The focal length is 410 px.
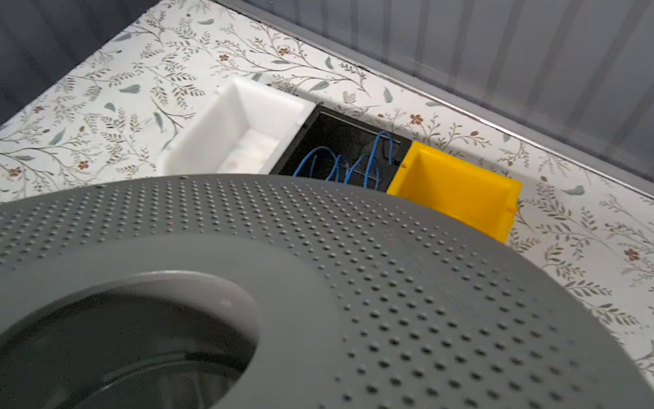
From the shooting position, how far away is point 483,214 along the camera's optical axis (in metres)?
0.451

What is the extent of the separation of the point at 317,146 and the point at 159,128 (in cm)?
24.7

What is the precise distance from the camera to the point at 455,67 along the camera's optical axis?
580mm

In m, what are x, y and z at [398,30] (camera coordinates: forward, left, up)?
(0.600, -0.105, 0.231)

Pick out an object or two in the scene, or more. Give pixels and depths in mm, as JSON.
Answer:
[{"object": "yellow bin", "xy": [458, 196], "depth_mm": 455}]

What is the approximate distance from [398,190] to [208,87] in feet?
1.167

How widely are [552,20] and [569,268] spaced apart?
0.852 feet

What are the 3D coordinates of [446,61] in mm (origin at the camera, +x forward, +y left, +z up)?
(581, -170, 187)

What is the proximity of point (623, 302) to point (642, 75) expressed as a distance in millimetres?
231

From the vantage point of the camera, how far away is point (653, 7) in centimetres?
38.8

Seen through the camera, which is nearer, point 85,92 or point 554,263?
point 554,263

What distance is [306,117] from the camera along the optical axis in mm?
474

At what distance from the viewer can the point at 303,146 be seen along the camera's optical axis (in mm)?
463

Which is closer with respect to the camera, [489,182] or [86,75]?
[489,182]

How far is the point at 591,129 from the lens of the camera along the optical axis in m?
0.512

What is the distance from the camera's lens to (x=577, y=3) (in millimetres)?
428

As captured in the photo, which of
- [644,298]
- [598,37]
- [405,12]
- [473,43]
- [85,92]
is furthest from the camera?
[85,92]

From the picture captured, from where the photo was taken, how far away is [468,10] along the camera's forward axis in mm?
510
